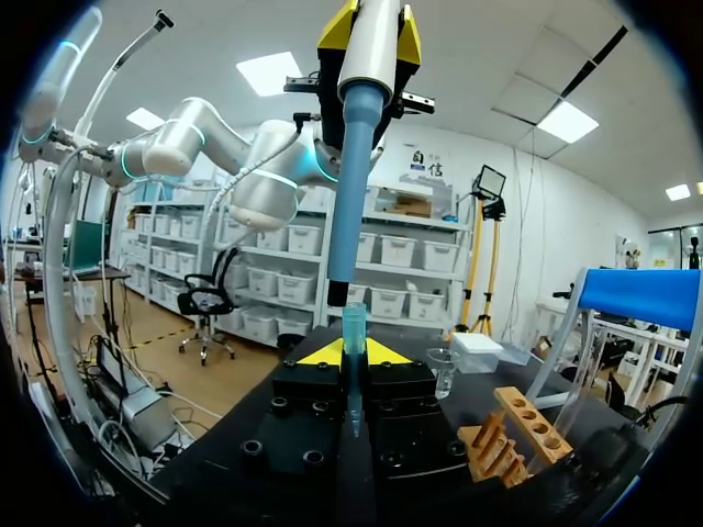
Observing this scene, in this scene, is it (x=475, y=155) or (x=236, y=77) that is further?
(x=475, y=155)

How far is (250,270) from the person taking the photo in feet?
6.432

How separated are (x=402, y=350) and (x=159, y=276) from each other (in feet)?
10.985

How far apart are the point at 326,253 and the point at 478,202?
1.330m

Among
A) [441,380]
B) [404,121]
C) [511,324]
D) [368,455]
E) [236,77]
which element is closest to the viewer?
[368,455]

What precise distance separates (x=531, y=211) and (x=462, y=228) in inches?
52.40

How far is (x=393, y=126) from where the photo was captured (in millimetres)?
2379

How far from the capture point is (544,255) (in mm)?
2123

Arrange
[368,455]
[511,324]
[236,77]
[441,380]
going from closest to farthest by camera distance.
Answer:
[368,455] → [441,380] → [236,77] → [511,324]

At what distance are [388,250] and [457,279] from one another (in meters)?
0.622

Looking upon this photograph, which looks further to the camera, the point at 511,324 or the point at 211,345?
the point at 511,324

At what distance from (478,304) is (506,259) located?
1.975 ft

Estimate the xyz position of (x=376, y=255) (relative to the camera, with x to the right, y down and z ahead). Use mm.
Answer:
(173, -11, 1954)

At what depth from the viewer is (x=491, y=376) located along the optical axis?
41.9 cm

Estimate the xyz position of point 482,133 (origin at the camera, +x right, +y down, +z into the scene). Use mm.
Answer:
(1504, -1457, 2163)

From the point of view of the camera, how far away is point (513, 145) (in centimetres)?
216.9

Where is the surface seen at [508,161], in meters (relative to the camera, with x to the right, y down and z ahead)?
(1.854, -1.151, 2.208)

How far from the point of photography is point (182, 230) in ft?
6.951

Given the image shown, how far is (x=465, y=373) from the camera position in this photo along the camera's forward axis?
1.459 ft

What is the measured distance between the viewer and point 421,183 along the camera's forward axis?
2.320m

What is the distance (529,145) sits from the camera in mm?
2020

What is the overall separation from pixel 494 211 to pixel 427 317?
1.128m

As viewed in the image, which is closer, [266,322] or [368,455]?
[368,455]
